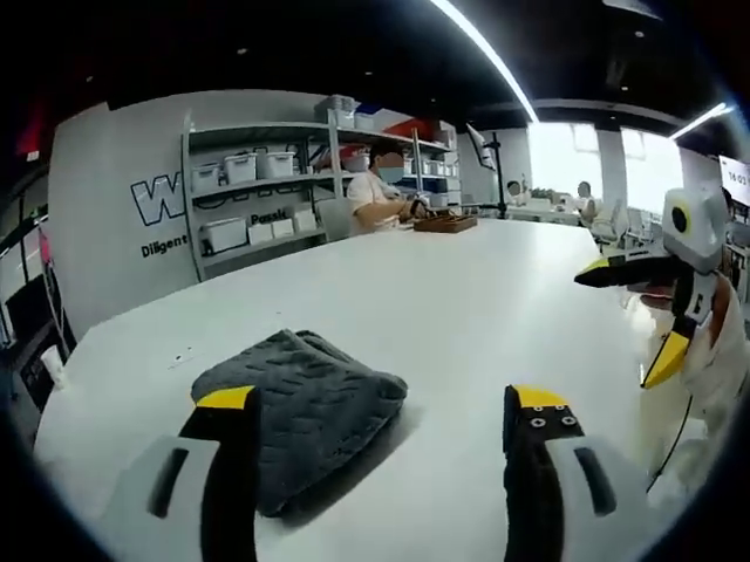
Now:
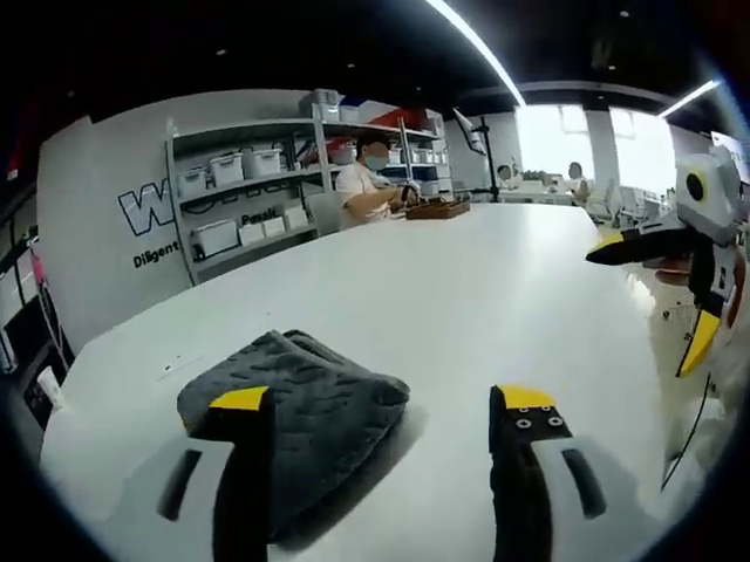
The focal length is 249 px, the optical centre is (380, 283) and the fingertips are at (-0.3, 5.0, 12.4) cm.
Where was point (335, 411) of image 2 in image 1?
[343, 402]
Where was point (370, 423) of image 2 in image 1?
[374, 413]
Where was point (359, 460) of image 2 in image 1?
[360, 445]
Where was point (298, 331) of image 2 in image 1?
[308, 332]
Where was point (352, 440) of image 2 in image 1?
[356, 427]
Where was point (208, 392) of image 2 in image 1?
[223, 382]
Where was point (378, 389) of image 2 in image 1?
[382, 385]
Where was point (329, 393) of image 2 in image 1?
[338, 387]
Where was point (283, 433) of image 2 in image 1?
[295, 419]
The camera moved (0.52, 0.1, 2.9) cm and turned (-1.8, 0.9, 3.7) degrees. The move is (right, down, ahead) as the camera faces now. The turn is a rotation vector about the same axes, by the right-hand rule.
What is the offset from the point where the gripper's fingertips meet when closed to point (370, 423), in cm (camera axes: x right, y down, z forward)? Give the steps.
Match in image 1: (374, 413)
Lens distortion: too large to triangulate
Depth ≈ 15.2 cm
Right of the camera ≈ -0.6 cm
Down from the camera ≈ 9.6 cm
Offset = (right, down, depth) - fingertips = (-0.6, 9.6, 15.2) - (-0.3, 5.0, 12.4) = (-0.3, 4.6, 2.8) cm
If I closed now, would that point be between the fingertips? no
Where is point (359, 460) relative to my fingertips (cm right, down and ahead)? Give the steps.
Match in image 1: (360, 445)
Lens distortion: too large to triangulate
Depth ≈ 13.3 cm
Right of the camera ≈ -1.4 cm
Down from the camera ≈ 11.7 cm
Offset = (right, down, depth) - fingertips = (-1.4, 11.7, 13.3) - (-0.3, 5.0, 12.4) = (-1.1, 6.7, 0.9) cm
If I closed now, would that point be between the fingertips? no
